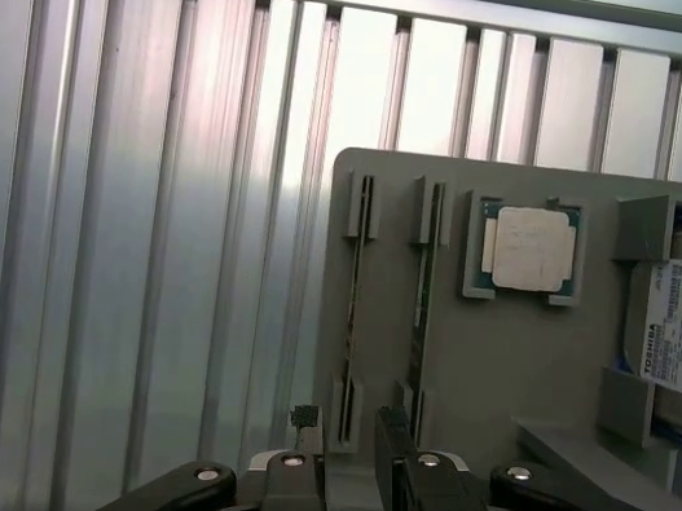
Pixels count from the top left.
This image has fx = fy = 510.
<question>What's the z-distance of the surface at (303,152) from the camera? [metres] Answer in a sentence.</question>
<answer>Relative to the camera, the surface at (303,152) sits at a depth of 0.285m.</answer>
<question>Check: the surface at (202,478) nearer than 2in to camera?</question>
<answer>No.</answer>
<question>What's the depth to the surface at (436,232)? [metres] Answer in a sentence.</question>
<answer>Relative to the camera, the surface at (436,232) sits at a depth of 0.255m.</answer>
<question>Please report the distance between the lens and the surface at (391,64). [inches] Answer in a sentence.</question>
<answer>Seen from the camera, the surface at (391,64) lies at a depth of 11.4in.</answer>
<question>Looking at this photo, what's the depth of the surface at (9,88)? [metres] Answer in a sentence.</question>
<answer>The depth of the surface at (9,88) is 0.274m.</answer>
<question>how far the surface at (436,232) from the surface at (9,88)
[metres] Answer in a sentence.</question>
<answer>From the surface at (436,232) to the surface at (9,88) it is 0.244m.</answer>
